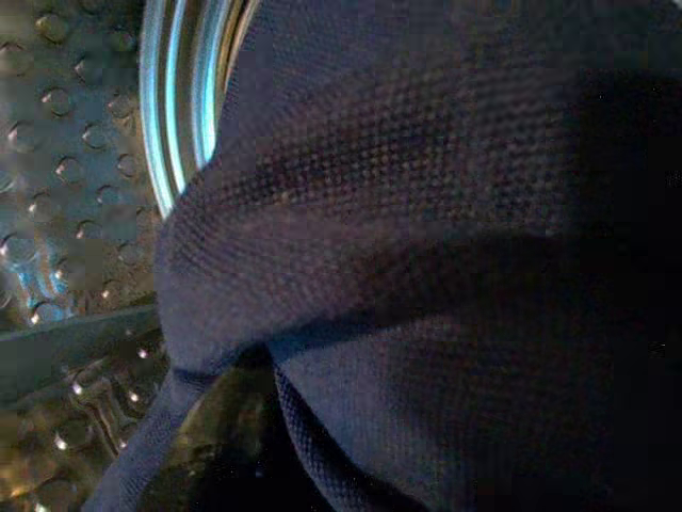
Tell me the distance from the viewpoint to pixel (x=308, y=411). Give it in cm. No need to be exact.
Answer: 7 cm
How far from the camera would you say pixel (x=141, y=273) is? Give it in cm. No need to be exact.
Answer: 40 cm
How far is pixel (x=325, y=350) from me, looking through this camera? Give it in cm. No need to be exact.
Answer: 6 cm
